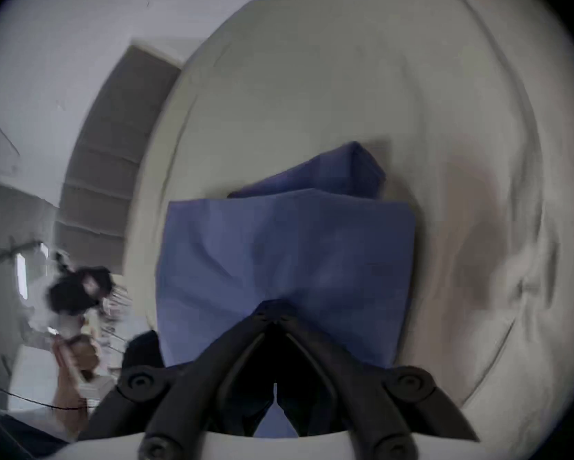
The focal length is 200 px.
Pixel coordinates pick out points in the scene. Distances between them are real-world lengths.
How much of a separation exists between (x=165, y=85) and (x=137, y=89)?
158mm

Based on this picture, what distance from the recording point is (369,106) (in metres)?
0.10

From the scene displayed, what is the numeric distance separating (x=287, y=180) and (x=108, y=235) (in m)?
0.87

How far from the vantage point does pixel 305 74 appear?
14.0cm

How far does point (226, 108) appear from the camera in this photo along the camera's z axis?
20.8 cm

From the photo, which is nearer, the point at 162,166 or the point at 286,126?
the point at 286,126

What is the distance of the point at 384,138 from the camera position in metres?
0.10

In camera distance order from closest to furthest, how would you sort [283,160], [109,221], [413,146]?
[413,146] < [283,160] < [109,221]

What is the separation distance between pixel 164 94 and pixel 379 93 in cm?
108.1

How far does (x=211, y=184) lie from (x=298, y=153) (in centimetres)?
11.0

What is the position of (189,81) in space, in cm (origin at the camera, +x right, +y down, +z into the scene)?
(-25.6, -39.6, 37.6)

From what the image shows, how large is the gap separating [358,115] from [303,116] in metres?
0.04

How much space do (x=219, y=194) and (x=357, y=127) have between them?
0.14m

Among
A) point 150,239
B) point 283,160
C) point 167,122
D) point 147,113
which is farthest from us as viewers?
point 147,113

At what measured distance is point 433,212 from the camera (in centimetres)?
8.1

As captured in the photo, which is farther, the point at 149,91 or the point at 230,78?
the point at 149,91

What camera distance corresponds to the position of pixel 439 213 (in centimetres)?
7.8

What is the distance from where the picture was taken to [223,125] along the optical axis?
0.662ft

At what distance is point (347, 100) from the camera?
0.11 meters

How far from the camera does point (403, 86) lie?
9.0 centimetres

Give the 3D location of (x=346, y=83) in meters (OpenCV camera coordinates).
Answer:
(0.047, -0.108, 0.115)

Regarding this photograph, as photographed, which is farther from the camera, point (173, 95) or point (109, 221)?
point (109, 221)

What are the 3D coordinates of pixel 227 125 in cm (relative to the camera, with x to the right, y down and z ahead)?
(-6.7, -12.0, 19.6)
